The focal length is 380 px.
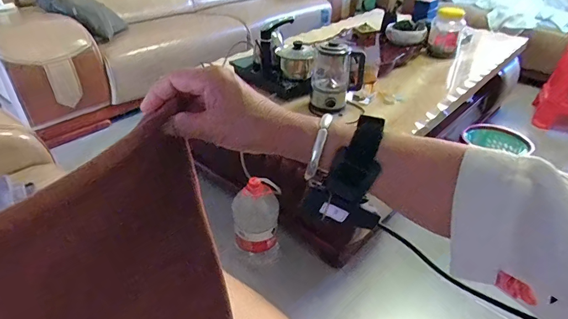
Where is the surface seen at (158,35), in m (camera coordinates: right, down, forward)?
(-0.773, -0.766, 2.331)

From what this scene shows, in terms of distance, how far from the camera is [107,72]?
208.9cm

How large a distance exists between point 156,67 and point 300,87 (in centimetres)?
110.5

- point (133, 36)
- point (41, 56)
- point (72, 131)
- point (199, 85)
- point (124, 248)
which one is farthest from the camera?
point (133, 36)

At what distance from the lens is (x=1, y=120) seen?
1465 mm

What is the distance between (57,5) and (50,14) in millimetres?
67

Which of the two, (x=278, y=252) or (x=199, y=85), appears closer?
(x=199, y=85)

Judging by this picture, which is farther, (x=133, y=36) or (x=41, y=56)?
(x=133, y=36)

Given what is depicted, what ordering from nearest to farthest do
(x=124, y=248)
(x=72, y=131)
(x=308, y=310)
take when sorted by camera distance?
(x=124, y=248) → (x=308, y=310) → (x=72, y=131)

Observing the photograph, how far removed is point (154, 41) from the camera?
90.75 inches

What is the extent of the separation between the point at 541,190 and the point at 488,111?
2.427m

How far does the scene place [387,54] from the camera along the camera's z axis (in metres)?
2.300

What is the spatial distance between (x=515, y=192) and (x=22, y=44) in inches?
84.63

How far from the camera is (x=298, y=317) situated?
134.0 cm

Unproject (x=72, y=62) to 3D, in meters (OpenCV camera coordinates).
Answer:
(-1.061, -0.488, 1.899)

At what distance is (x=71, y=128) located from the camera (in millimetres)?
2044

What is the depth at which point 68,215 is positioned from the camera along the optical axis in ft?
1.125

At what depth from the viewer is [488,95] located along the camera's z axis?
2.201 meters

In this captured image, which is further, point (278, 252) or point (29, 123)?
point (29, 123)

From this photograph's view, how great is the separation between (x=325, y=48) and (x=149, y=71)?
1.270 metres

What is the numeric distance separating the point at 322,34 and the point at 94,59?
4.177 ft

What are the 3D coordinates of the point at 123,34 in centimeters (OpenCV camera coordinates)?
(-102.9, -80.2, 243.0)

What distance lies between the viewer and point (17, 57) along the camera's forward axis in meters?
1.797
